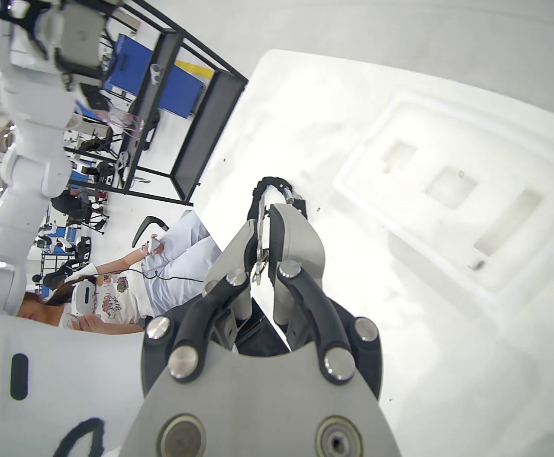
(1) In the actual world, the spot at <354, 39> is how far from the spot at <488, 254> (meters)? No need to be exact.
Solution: 1.39
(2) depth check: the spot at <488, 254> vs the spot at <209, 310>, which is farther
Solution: spot at <488, 254>
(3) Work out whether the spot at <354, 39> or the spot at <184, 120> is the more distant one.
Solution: spot at <184, 120>
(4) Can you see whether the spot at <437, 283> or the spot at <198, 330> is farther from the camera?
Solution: spot at <437, 283>
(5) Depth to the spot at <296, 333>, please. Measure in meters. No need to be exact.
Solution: 0.08
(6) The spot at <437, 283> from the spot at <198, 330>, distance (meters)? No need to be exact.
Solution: 0.38
